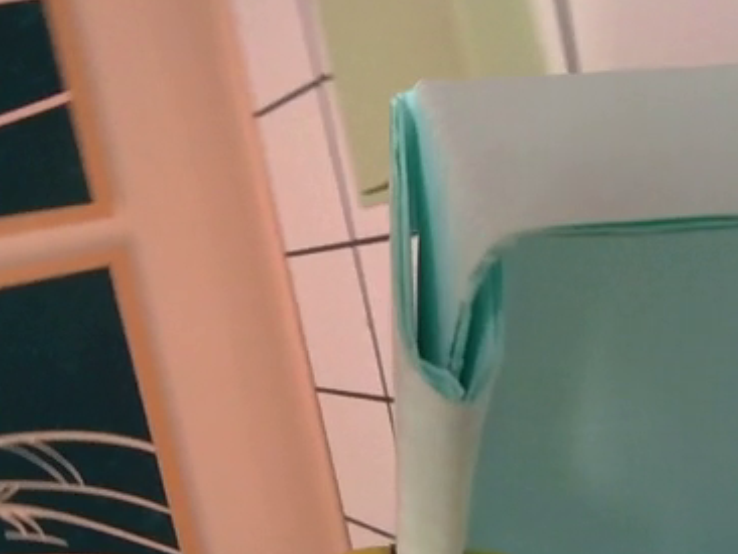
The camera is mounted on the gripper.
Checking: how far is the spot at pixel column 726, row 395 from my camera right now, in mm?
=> 129 millimetres
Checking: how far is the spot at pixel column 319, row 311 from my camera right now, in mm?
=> 549 millimetres
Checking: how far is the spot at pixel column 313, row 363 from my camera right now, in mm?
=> 576 millimetres
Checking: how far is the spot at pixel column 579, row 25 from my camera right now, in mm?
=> 310 millimetres
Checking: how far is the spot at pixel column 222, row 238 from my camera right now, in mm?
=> 593 millimetres
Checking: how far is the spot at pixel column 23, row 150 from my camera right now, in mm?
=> 532 millimetres
